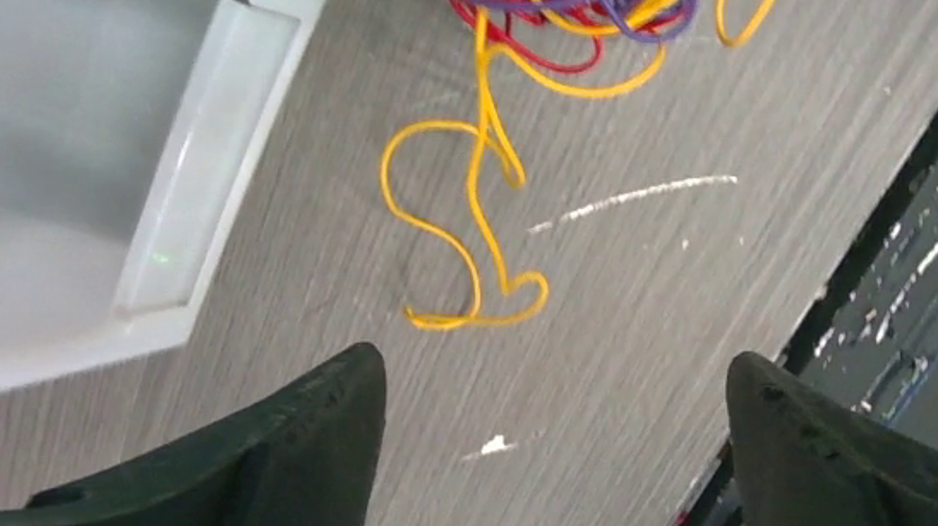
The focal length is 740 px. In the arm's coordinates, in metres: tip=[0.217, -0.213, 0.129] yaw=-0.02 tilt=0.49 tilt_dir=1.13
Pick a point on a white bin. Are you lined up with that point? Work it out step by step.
White bin: at (78, 26)
Spot straight below the gripper: (483, 182)
Error right in the image ≈ -0.112 m
Error up in the image ≈ 0.055 m
Image right, in the arm's axes = (cos(yaw), sin(yaw)) = (cos(-0.02), sin(-0.02)) = (1.000, -0.020)
Image up, in the arm's axes = (-sin(yaw), cos(yaw)) = (0.020, 1.000)
Move = error right × image right + error up × image up = -0.112 × (1.000, -0.020) + 0.055 × (0.020, 1.000) = (-0.111, 0.057) m
New position = tip + move = (0.217, -0.213) + (-0.111, 0.057) = (0.106, -0.156) m
Length of the move = √((-0.111)² + 0.057²) = 0.125 m
Lined up (within 0.02 m)? 0.125 ≥ 0.02, so no
